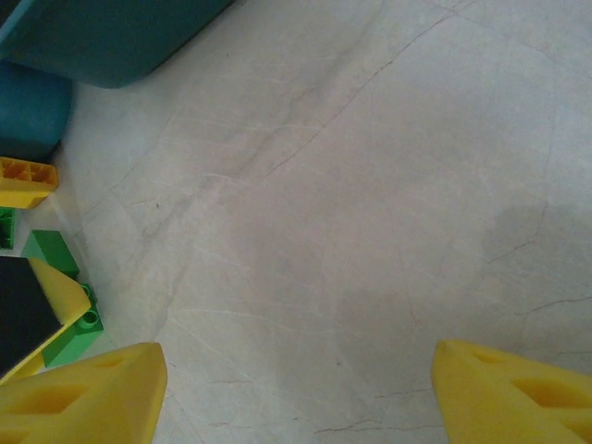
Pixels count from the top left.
gripper-frame in-plane end effector move to the teal container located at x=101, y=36 (centimetres)	left 8, up 8
the yellow-orange lego lateral offset from jaws (centimetres)	left 17
end effector to the yellow-orange lego axial (centimetres)	14
